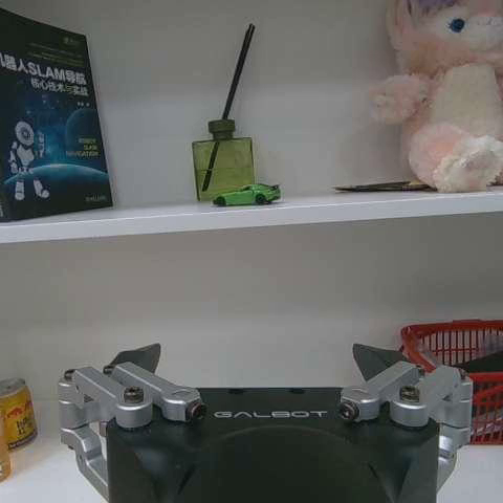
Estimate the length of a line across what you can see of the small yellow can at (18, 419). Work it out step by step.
Physical span ~ 10.0 cm
Edge pixels: (10, 380), (24, 445)
Apparent span = sqrt((24 - 10)**2 + (445 - 380)**2) = 66 px
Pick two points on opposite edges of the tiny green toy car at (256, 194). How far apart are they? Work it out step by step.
Physical span ~ 7.2 cm
Edge pixels: (218, 196), (280, 194)
Apparent span = sqrt((280 - 218)**2 + (196 - 194)**2) = 62 px
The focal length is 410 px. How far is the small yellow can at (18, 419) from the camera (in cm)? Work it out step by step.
Depth = focal length * physical span / apparent span = 410 * 10.0 / 66 = 62.1 cm
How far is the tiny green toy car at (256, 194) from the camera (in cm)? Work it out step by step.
Depth = focal length * physical span / apparent span = 410 * 7.2 / 62 = 47.6 cm
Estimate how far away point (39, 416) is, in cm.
69.8
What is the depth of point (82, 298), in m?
0.712
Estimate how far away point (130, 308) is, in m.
0.711
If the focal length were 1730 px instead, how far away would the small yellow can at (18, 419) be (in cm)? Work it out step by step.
Depth = focal length * physical span / apparent span = 1730 * 10.0 / 66 = 262.1 cm
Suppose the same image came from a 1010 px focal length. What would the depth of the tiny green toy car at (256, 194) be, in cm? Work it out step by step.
Depth = focal length * physical span / apparent span = 1010 * 7.2 / 62 = 117.3 cm
